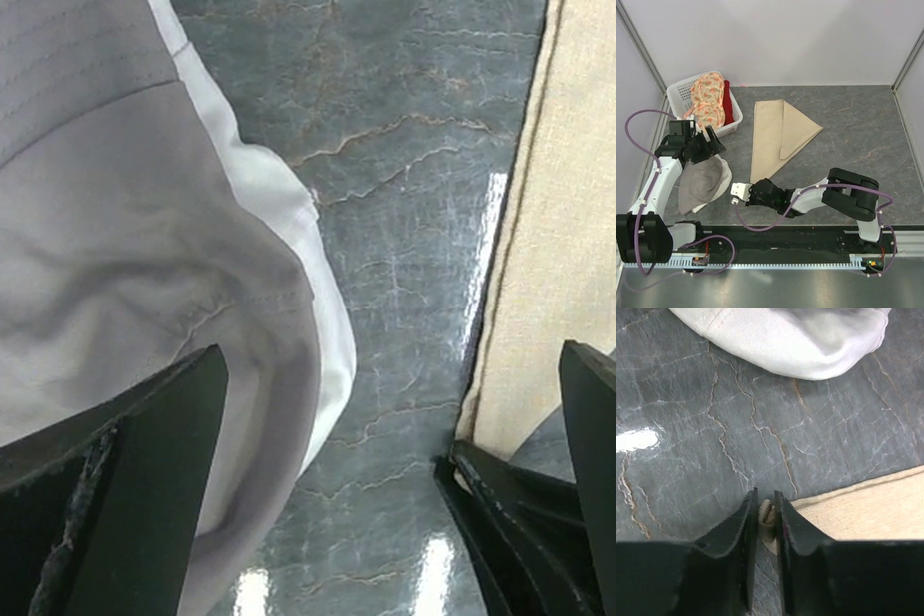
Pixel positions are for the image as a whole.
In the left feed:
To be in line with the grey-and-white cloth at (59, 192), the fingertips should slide 4.0 in to the left.
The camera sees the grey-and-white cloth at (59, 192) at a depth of 7.7 in.
